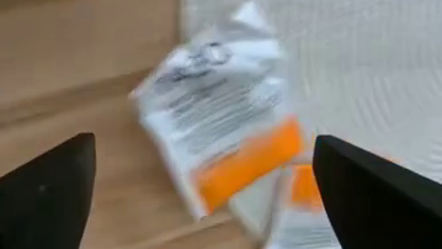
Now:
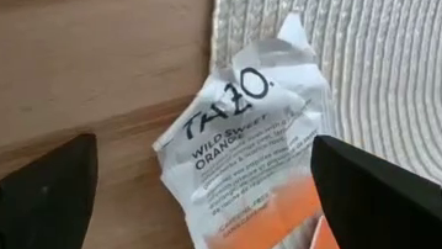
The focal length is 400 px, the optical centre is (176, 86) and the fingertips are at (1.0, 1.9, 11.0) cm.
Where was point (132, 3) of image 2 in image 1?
out of view
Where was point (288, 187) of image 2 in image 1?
[257, 139]
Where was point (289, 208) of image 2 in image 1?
[259, 156]
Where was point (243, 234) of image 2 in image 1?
[219, 173]
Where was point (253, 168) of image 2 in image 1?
[223, 120]
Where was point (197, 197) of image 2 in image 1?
[177, 139]
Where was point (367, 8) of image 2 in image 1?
out of view
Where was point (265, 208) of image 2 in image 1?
[237, 154]
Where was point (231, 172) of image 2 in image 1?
[204, 122]
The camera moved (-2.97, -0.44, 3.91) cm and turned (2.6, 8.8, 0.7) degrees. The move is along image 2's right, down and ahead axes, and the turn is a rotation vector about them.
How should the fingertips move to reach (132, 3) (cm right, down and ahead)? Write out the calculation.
Match in image 1: out of view, so can't triangulate
Estimated depth ≈ 9.8 cm
Right of the camera = (x − centre x) × depth / focal length = (132 − 176) × 9.8 / 400 = -1.1 cm
Down from the camera = (y − centre y) × depth / focal length = (3 − 86) × 9.8 / 400 = -2.0 cm
From the fingertips = (right, down, depth) − fingertips = (-1.1, -2.0, 9.8) − (1.0, 1.9, 11.0) = (-2.1, -3.9, -1.2) cm
Between the fingers? no
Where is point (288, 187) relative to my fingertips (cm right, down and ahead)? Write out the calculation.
Match in image 1: (257, 139)
Lens distortion: small
Corrected for the turn = (257, 139) rotated by (-2.6, -8.8, -0.7) degrees = (196, 156)
Parallax in x = 196 − 288 = -92 px
Pixels from centre = 196 − 176 = 20 px
Depth = (focal length × move right − pixels from centre × move ahead) / parallax = (400 × (-2.97) − 20 × 3.91) / (-92) = (-1188 − 78.2) / (-92) = -1266.2 / (-92) = 13.8 cm
Right of the camera = (x − centre x) × depth / focal length = (288 − 176) × 13.8 / 400 = 3.9 cm
Down from the camera = (y − centre y) × depth / focal length = (187 − 86) × 13.8 / 400 = 3.5 cm
From the fingertips = (right, down, depth) − fingertips = (3.9, 3.5, 13.8) − (1.0, 1.9, 11.0) = (2.9, 1.6, 2.8) cm
Between the fingers? no
